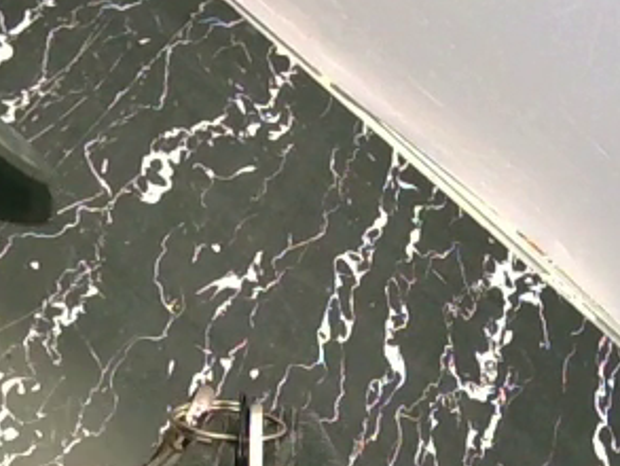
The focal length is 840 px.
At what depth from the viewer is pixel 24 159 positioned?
5.71 inches

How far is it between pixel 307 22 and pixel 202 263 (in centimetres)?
24.7

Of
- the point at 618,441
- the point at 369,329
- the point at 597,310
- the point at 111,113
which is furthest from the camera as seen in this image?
the point at 597,310

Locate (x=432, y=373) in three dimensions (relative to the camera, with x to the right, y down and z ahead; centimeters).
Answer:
(9.4, 10.8, 62.9)

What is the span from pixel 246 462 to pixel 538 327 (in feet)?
2.097

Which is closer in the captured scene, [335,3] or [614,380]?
[335,3]

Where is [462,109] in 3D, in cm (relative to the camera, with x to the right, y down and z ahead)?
(12.6, -10.1, 70.7)

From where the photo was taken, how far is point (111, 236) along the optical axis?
533mm

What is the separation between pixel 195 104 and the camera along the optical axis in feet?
2.019

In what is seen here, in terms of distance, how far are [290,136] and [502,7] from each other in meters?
0.183

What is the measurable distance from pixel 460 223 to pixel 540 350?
0.128 metres

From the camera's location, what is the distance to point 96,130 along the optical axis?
22.05 inches

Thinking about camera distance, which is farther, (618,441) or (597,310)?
(597,310)

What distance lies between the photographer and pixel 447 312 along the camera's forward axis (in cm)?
66.5

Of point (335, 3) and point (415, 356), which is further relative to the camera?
point (335, 3)

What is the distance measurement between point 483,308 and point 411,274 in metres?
0.076

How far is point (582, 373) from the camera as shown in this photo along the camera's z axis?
0.723 metres

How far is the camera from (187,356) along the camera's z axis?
524mm

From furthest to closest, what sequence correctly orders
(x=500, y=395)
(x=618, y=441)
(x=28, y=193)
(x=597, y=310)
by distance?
(x=597, y=310), (x=618, y=441), (x=500, y=395), (x=28, y=193)

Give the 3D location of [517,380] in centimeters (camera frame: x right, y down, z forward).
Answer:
(17.0, 12.1, 67.5)

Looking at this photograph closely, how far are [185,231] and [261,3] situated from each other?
0.228m

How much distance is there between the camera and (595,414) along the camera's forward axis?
71.0 centimetres

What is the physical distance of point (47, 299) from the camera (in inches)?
19.33
